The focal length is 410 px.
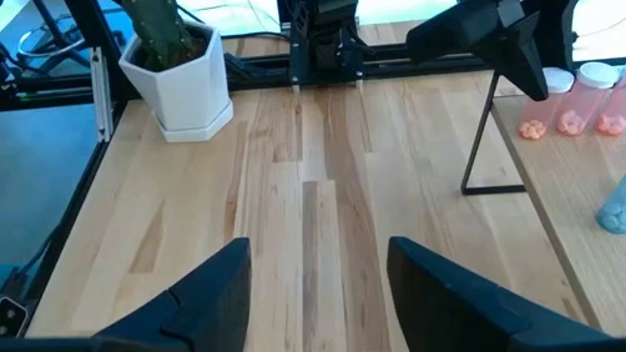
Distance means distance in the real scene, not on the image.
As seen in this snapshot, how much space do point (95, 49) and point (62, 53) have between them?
1986mm

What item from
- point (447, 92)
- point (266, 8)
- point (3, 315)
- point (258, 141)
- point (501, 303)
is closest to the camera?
point (501, 303)

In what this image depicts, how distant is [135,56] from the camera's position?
0.55m

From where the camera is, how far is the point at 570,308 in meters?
0.42

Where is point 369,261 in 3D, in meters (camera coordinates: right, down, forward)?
(0.064, 0.098, 0.470)

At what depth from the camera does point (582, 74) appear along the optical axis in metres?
0.34

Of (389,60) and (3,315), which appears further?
(389,60)

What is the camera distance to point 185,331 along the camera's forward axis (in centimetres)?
5.9

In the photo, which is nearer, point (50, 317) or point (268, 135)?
point (50, 317)

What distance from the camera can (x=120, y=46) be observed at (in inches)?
25.68

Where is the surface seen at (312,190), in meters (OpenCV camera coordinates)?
(-0.002, 0.019, 0.547)

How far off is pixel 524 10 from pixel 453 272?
0.34 m

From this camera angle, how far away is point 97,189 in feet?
1.88

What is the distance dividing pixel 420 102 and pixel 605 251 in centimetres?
39.1

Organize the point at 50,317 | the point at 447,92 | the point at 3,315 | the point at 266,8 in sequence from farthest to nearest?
1. the point at 266,8
2. the point at 447,92
3. the point at 50,317
4. the point at 3,315

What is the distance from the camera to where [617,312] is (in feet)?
0.89

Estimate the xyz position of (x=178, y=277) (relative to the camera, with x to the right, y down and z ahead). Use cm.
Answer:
(-15.9, 12.1, 46.8)

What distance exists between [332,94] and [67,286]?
1.563 ft

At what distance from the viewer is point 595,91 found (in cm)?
33.9

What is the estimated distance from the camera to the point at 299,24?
618mm

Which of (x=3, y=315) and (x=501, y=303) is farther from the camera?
(x=3, y=315)

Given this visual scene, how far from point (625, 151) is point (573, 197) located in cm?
7.8

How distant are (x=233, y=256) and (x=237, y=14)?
2.930 feet
